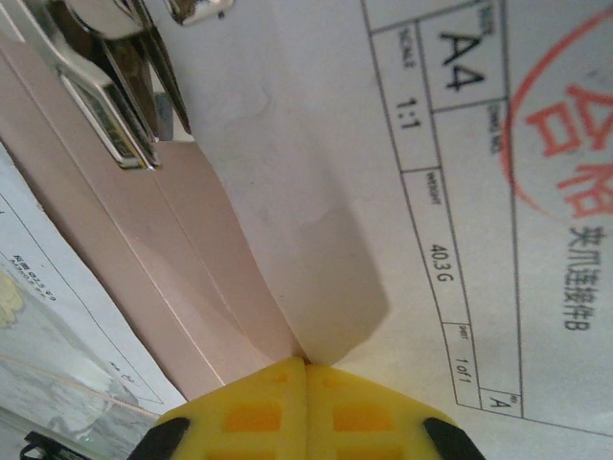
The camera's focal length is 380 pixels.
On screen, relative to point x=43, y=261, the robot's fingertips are lower.
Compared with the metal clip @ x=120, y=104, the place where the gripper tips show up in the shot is lower.
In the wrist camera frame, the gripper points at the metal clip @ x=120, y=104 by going up.
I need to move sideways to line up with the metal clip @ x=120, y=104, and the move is 1 inch left.
